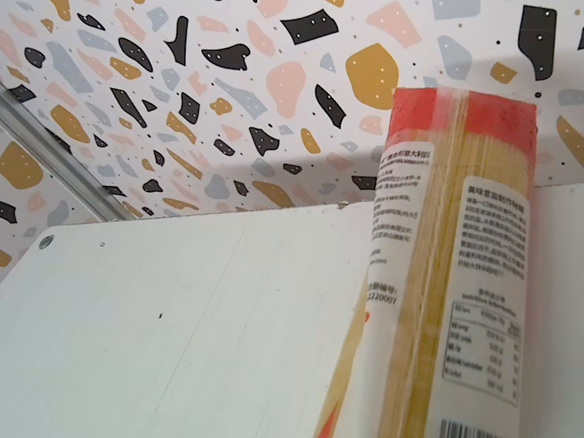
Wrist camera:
1. Guess how far the red-orange bag @ [455, 258] is from the lens. Use m.
Roughly 0.190 metres.
2. whether pixel [206, 330] is farther from the viewer than pixel [463, 419]
Yes.
3. How much distance lies between pixel [206, 330] and the red-orange bag @ [455, 258], point to point (m)?
approx 0.155 metres
4. Can you estimate how far pixel [491, 138] is from pixel [468, 262] (m)?
Close to 0.075 metres.
5. Depth to pixel [468, 262], please. Use m.
Somewhere near 0.187 metres.
6. Compute the depth of pixel [491, 138] in camera coordinates. Use m.
Around 0.228 metres.
7. the depth at pixel [204, 144] (m)?
0.626 metres.
8. When you look at this photo, can you tell me which of the two, pixel [58, 87] or pixel [164, 425], is positioned farther away from the camera that took it?
Pixel [58, 87] is more distant.
